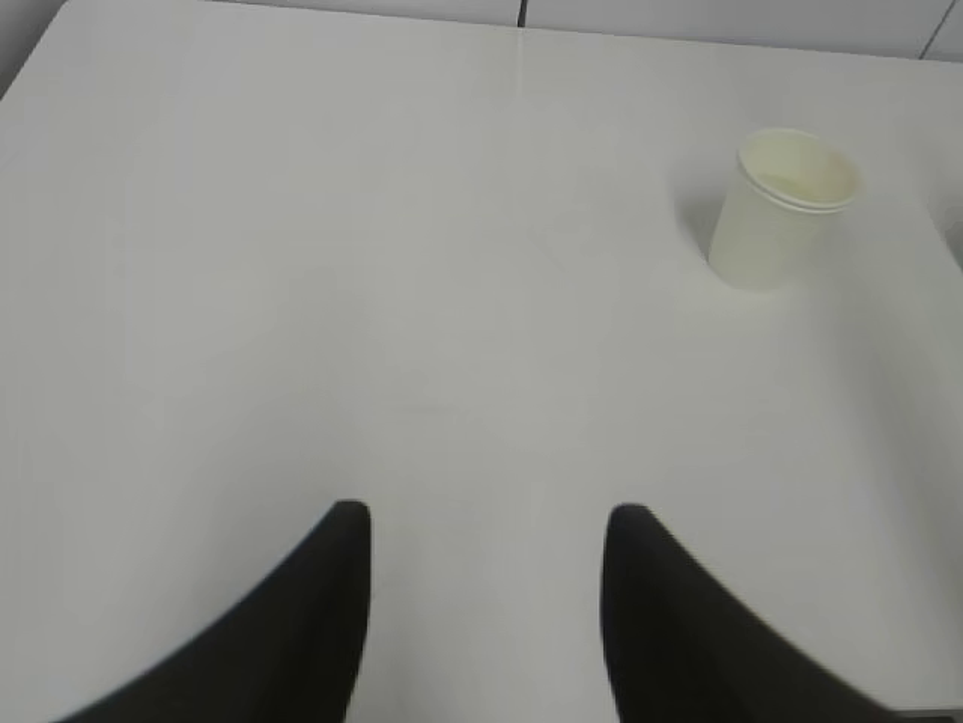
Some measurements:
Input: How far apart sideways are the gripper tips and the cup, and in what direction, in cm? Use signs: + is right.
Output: 19.7
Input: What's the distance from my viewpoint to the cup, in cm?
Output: 48.4
